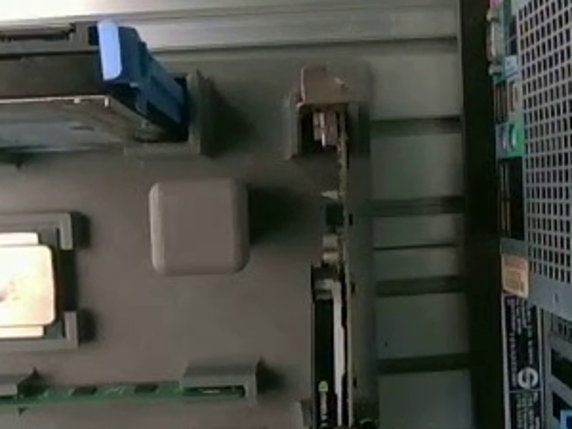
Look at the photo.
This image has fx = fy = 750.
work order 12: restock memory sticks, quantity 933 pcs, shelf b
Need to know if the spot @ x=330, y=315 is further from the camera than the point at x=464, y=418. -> no
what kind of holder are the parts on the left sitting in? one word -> tray
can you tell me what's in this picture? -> a top-down view of computer parts slotted into a grey holder, with some hardware with ports and a perforated panel off to the right.
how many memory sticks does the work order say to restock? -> 933 pcs
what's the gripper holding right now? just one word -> nothing
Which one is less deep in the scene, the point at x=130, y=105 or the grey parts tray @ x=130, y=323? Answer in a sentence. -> Of the point at x=130, y=105 and the grey parts tray @ x=130, y=323, nearest the camera position is the point at x=130, y=105.
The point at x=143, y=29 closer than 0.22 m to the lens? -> no
